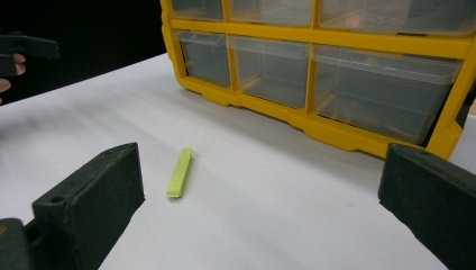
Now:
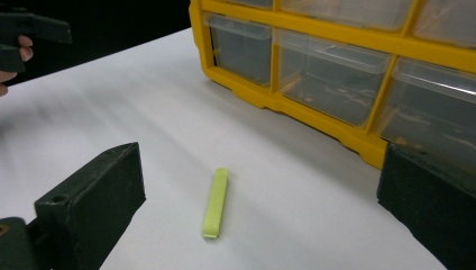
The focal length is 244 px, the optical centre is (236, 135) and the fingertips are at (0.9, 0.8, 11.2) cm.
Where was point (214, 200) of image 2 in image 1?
[178, 170]
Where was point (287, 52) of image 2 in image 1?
[240, 53]
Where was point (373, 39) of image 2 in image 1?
[294, 33]
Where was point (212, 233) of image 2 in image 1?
[175, 193]
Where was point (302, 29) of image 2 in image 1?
[247, 33]
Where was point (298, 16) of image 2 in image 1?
[242, 23]
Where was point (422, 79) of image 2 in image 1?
[331, 58]
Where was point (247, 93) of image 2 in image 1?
[214, 95]
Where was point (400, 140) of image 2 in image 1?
[335, 115]
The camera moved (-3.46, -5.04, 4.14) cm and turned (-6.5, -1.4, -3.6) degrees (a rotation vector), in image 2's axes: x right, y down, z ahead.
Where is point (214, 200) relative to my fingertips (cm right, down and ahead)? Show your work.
Match in image 1: (178, 170)
Lens distortion: small
With the camera's turn undone = (178, 170) rotated by (6.5, 1.4, 3.6) degrees = (184, 139)
Parallax in y = 139 − 200 = -61 px
Pixels from centre = 139 − 135 = 4 px
Depth = (focal length × move down − pixels from centre × move ahead) / parallax = (244 × (-5.04) − 4 × 4.14) / (-61) = (-1229.76 − 16.56) / (-61) = -1246.32 / (-61) = 20.4 cm
Right of the camera = (x − centre x) × depth / focal length = (214 − 236) × 20.4 / 244 = -1.8 cm
Down from the camera = (y − centre y) × depth / focal length = (200 − 135) × 20.4 / 244 = 5.4 cm
From the fingertips = (right, down, depth) − fingertips = (-1.8, 5.4, 20.4) − (0.9, 0.8, 11.2) = (-2.7, 4.6, 9.2) cm
Between the fingers? no
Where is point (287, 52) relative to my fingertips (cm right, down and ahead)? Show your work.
Match in image 1: (240, 53)
Lens distortion: small
With the camera's turn undone = (240, 53) rotated by (6.5, 1.4, 3.6) degrees = (253, 21)
Parallax in x = 253 − 287 = -34 px
Pixels from centre = 253 − 236 = 17 px
Depth = (focal length × move right − pixels from centre × move ahead) / parallax = (244 × (-3.46) − 17 × 4.14) / (-34) = (-844.24 − 70.38) / (-34) = -914.62 / (-34) = 26.9 cm
Right of the camera = (x − centre x) × depth / focal length = (287 − 236) × 26.9 / 244 = 5.6 cm
Down from the camera = (y − centre y) × depth / focal length = (52 − 135) × 26.9 / 244 = -9.2 cm
From the fingertips = (right, down, depth) − fingertips = (5.6, -9.2, 26.9) − (0.9, 0.8, 11.2) = (4.7, -10.0, 15.7) cm
Between the fingers? no
